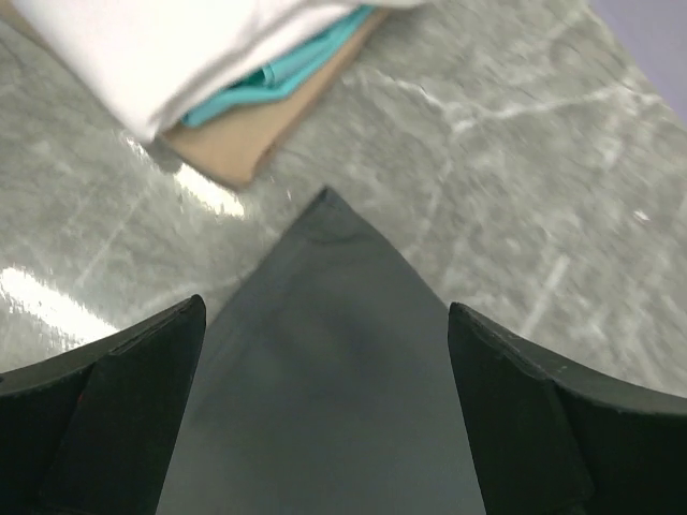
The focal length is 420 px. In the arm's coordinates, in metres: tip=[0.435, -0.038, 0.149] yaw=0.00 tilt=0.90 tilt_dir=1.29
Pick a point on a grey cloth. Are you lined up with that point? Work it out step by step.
Grey cloth: at (323, 410)
Spot straight below the gripper: (266, 280)
Error right in the picture ≈ 0.040 m
Error up in the picture ≈ -0.092 m
Picture right, in the arm's axes = (cos(yaw), sin(yaw)) = (cos(0.00), sin(0.00)) = (1.000, 0.000)
Picture up, in the arm's axes = (-sin(yaw), cos(yaw)) = (0.000, 1.000)
Move = error right × picture right + error up × picture up = 0.040 × (1.000, 0.000) + (-0.092) × (0.000, 1.000) = (0.040, -0.092) m
New position = tip + move = (0.435, -0.038) + (0.040, -0.092) = (0.475, -0.130) m
Distance to move = √(0.040² + (-0.092)²) = 0.100 m
Lined up (within 0.02 m)? 0.100 ≥ 0.02, so no
